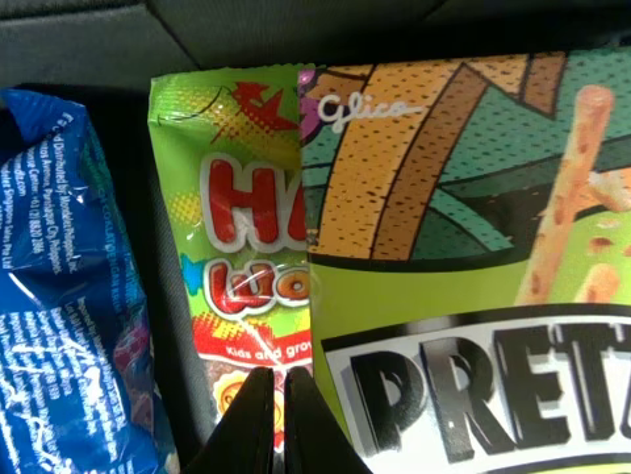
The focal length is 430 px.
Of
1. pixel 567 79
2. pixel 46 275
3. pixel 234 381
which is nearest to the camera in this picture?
pixel 567 79

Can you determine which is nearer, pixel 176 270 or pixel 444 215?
pixel 444 215

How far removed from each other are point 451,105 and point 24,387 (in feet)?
0.341

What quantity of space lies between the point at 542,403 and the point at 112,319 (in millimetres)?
89

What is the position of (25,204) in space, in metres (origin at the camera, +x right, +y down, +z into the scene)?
(-0.061, -0.007, 0.084)

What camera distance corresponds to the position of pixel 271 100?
91 millimetres

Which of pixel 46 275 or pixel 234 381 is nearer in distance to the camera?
pixel 46 275

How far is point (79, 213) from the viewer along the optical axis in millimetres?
87

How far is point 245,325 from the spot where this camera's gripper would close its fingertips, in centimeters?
1.6

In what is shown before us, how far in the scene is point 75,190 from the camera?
86 mm

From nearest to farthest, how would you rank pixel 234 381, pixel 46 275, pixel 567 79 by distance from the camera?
pixel 567 79 < pixel 46 275 < pixel 234 381

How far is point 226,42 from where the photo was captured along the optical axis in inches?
2.94

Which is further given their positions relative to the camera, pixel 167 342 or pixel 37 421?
pixel 167 342

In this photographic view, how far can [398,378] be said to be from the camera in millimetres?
74

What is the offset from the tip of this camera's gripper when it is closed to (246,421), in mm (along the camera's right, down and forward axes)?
(-1, -4, -28)

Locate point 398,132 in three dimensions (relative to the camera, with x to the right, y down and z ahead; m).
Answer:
(0.012, -0.016, 0.066)

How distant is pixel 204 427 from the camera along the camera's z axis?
13.1cm

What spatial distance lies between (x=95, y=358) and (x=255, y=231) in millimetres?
47

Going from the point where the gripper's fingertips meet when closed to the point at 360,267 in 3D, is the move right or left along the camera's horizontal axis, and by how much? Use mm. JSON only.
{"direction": "right", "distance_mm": 17}

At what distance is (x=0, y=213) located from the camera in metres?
0.083

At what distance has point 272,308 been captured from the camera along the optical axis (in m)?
0.102

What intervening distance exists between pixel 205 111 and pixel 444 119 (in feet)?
0.166

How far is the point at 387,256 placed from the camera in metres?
0.070

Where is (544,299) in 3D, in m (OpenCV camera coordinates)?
(0.037, 0.010, 0.072)

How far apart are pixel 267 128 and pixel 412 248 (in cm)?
4.3

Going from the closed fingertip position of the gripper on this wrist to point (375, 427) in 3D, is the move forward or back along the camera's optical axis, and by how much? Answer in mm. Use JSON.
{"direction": "back", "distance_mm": 18}

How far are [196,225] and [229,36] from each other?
43 millimetres
